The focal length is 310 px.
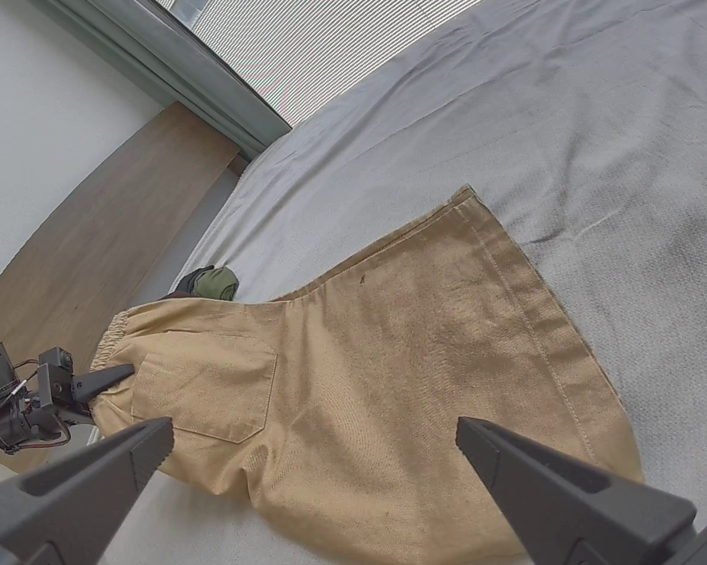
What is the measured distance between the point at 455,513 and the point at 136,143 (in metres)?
1.379

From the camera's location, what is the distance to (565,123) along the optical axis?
0.241 metres

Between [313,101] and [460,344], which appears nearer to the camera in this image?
[460,344]

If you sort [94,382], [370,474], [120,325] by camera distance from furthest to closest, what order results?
[120,325], [94,382], [370,474]

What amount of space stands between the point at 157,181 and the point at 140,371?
3.355 ft

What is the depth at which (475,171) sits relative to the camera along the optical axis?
0.293 metres

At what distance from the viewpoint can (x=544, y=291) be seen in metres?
0.183

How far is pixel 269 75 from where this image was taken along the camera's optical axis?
1.093 metres

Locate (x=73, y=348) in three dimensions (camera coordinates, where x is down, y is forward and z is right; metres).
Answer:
(0.207, 0.666, -0.806)

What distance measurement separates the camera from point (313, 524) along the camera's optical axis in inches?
7.10

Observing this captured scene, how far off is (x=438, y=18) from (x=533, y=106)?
914 millimetres

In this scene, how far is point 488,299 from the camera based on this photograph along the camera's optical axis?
0.681ft

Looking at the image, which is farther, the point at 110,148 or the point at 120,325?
the point at 110,148

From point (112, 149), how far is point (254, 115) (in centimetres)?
61.6

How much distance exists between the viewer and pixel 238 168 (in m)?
1.321

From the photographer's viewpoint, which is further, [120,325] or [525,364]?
[120,325]

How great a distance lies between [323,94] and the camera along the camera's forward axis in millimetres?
1138

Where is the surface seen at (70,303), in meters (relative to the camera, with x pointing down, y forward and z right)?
(0.074, 0.687, -0.838)

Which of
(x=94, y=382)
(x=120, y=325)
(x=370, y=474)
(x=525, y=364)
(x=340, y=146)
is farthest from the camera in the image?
(x=340, y=146)

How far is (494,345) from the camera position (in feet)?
0.618

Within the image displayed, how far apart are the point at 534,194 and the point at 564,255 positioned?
0.218ft

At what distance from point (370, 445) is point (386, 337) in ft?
0.285

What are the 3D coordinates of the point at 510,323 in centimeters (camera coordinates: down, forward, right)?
(2.7, 18.8, 10.1)
